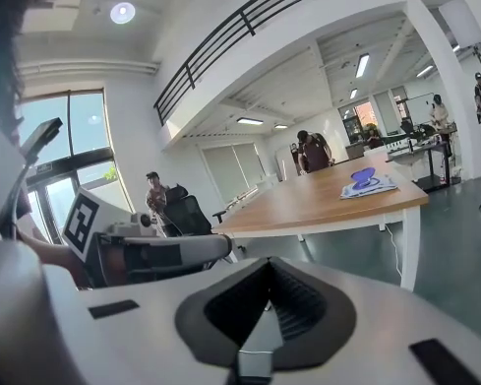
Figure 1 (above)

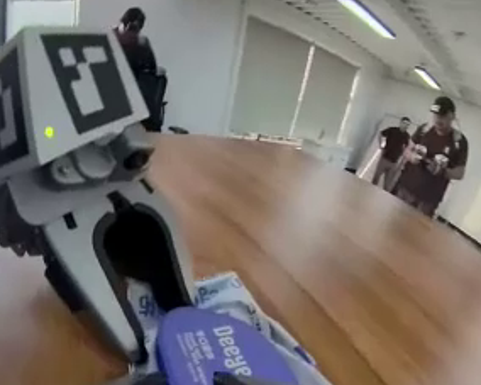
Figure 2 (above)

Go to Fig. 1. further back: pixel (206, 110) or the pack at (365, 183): pixel (206, 110)
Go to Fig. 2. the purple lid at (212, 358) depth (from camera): 0.13 m
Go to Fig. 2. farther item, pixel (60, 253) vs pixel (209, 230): pixel (209, 230)
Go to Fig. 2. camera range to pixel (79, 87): 0.11 m
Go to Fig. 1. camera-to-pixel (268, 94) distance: 3.28 m
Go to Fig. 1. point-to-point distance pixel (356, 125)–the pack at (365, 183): 6.45 m
